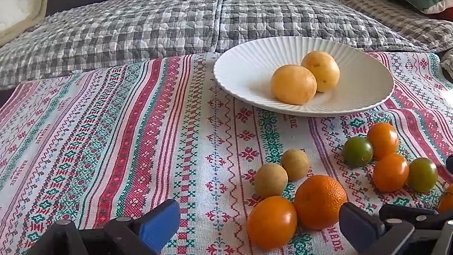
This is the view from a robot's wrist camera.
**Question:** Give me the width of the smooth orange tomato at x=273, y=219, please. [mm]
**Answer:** That'd be about 31mm.

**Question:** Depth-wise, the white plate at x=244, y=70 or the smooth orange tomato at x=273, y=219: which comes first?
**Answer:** Going with the smooth orange tomato.

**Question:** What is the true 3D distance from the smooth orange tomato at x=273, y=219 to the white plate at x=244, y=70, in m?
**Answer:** Straight line: 0.215m.

